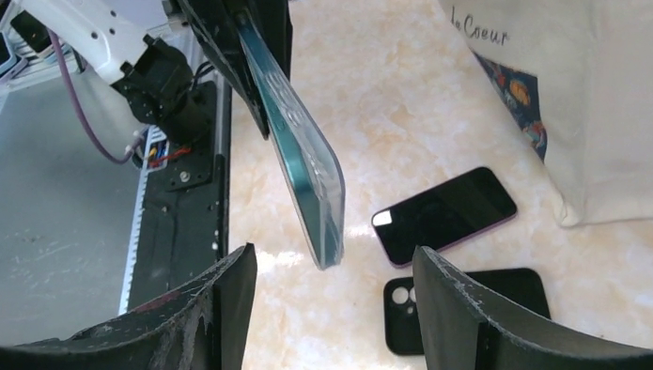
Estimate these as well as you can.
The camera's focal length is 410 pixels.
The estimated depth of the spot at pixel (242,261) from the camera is 12.6 centimetres.
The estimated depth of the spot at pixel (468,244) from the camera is 41.7 centimetres.
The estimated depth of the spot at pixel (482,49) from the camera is 36.7 centimetres.
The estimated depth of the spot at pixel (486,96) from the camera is 50.7 centimetres.
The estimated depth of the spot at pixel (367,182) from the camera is 49.3 centimetres.
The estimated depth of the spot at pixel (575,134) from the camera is 32.7 centimetres.
